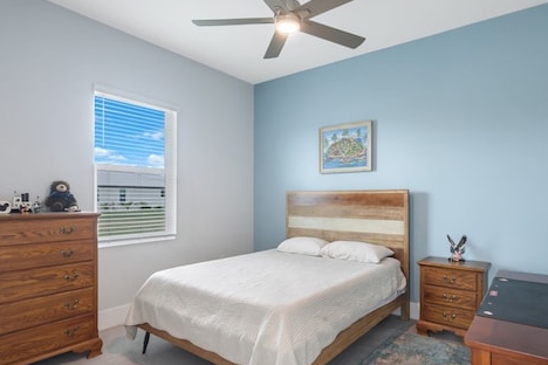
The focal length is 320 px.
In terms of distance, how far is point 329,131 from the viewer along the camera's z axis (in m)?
4.08

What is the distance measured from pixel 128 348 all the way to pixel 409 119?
3540 mm

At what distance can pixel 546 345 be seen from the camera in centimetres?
120

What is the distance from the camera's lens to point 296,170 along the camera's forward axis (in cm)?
439

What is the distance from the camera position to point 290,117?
4.49 metres

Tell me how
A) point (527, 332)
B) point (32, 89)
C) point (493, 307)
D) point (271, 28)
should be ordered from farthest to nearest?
point (271, 28)
point (32, 89)
point (493, 307)
point (527, 332)

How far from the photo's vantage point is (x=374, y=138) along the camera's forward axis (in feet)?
12.4

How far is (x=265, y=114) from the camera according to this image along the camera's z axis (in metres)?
4.80

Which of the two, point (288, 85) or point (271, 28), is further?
point (288, 85)

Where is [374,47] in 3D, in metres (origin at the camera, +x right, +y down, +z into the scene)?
(1.12, -1.50, 3.69)

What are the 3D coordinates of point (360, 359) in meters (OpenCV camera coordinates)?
(0.68, 1.41, 2.48)

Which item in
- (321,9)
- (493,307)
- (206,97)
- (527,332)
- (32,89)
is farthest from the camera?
(206,97)

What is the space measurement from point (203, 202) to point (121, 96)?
1520 millimetres

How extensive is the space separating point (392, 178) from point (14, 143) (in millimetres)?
3579

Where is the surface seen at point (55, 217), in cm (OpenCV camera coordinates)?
(-163, 26, 239)

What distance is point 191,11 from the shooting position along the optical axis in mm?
2955

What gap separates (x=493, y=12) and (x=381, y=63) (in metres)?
1.09

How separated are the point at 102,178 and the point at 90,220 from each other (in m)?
0.77

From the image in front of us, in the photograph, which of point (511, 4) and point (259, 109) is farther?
point (259, 109)

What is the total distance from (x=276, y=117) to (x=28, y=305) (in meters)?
3.50

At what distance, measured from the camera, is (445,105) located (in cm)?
332

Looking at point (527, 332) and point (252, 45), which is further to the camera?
point (252, 45)

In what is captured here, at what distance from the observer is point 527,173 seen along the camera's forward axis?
2857 millimetres
